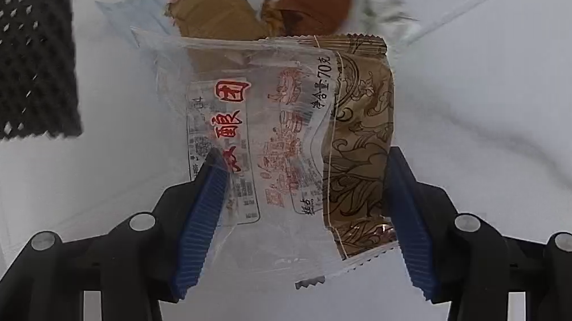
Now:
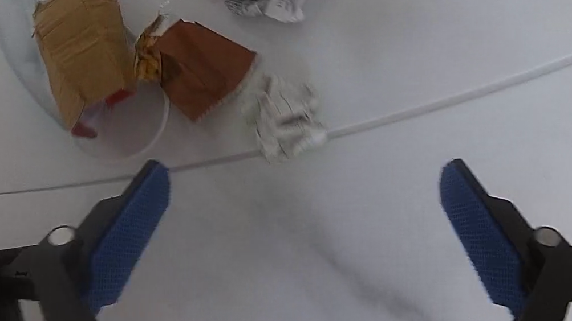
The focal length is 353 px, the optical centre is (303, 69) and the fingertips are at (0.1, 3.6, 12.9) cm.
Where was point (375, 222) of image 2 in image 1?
[475, 82]
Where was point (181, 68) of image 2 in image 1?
[301, 15]
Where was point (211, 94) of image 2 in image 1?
[326, 30]
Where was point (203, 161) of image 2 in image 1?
[333, 76]
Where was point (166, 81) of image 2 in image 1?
[292, 28]
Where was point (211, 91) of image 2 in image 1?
[326, 28]
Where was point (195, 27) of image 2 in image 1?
out of view
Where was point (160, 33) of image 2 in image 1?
out of view
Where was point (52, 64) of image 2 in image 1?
[201, 33]
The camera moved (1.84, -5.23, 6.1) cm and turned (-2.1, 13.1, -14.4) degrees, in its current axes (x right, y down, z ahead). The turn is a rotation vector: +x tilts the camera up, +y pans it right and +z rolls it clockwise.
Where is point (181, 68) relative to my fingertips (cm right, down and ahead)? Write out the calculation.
In image 1: (301, 15)
Lens distortion: small
Corrected for the turn = (301, 15) rotated by (2.1, -13.1, 14.4) degrees = (235, -9)
Disparity in y = -9 - 68 = -77 px
Pixels from centre = -9 - 69 = -78 px
Depth = (focal length · move down - pixels from centre · move ahead) / disparity = (353 · (-5.23) - (-78) · 6.1) / (-77) = (-1846.19 - (-475.8)) / (-77) = -1370.39 / (-77) = 17.8 cm
Right of the camera ≈ -6.5 cm
Down from the camera ≈ -0.1 cm
Offset = (right, down, depth) - fingertips = (-6.5, -0.1, 17.8) - (0.1, 3.6, 12.9) = (-6.6, -3.7, 4.9) cm
Between the fingers? no
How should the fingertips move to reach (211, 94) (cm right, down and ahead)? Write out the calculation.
In image 1: (326, 30)
Lens distortion: small
Corrected for the turn = (326, 30) rotated by (2.1, -13.1, 14.4) degrees = (256, 13)
Disparity in y = 13 - 94 = -81 px
Pixels from centre = 13 - 69 = -56 px
Depth = (focal length · move down - pixels from centre · move ahead) / disparity = (353 · (-5.23) - (-56) · 6.1) / (-81) = (-1846.19 - (-341.6)) / (-81) = -1504.59 / (-81) = 18.6 cm
Right of the camera ≈ -5.0 cm
Down from the camera ≈ 1.4 cm
Offset = (right, down, depth) - fingertips = (-5.0, 1.4, 18.6) - (0.1, 3.6, 12.9) = (-5.1, -2.2, 5.7) cm
Between the fingers? no
